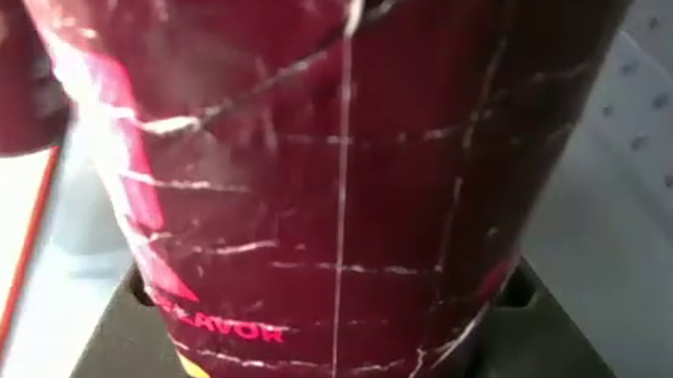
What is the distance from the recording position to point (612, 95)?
288 mm

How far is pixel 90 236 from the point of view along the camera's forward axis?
0.234 m

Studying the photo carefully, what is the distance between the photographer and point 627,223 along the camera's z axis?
0.916ft

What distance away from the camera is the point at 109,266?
8.88 inches

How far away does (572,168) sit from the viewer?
1.001 ft

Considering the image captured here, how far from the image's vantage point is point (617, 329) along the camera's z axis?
239 mm

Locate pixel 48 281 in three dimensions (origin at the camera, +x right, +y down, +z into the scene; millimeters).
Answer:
(-128, 41, 220)

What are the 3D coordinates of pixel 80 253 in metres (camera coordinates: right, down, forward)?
(-0.117, 0.030, 0.228)

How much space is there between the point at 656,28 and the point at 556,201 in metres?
0.094

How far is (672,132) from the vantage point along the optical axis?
0.252 m

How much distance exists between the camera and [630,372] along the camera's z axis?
0.742 ft

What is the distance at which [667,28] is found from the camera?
247 millimetres

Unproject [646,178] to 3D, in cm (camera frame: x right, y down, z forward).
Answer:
(15.0, -0.6, 27.1)
